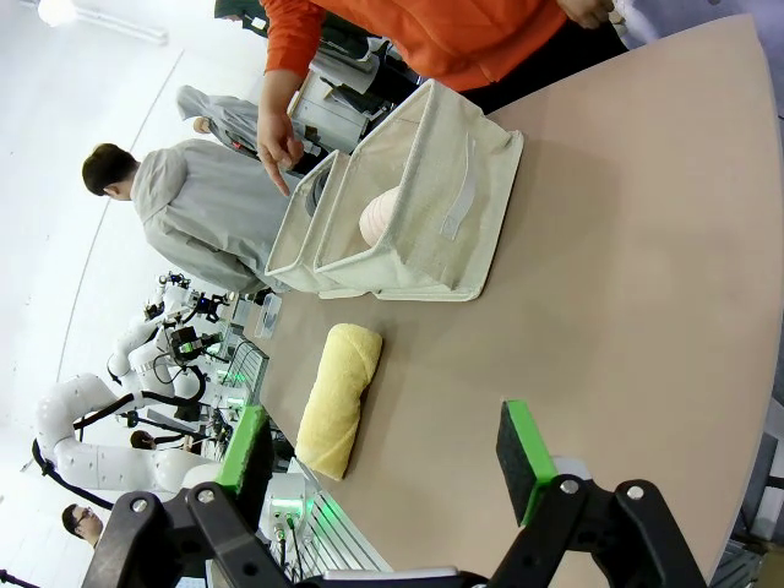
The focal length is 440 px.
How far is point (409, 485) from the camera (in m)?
0.47
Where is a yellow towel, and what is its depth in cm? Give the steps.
Location: (352, 349)
Opposite edges: (315, 471), (358, 326)
Size in the image = √((358 - 315)² + (471 - 326)²) = 151 px
True size ≈ 21.2 cm
Distance from the camera = focal length · true size / size in the image = 440 · 21.2 / 151 = 61.8 cm
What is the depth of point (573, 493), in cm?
9.1
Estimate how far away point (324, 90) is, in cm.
379.3
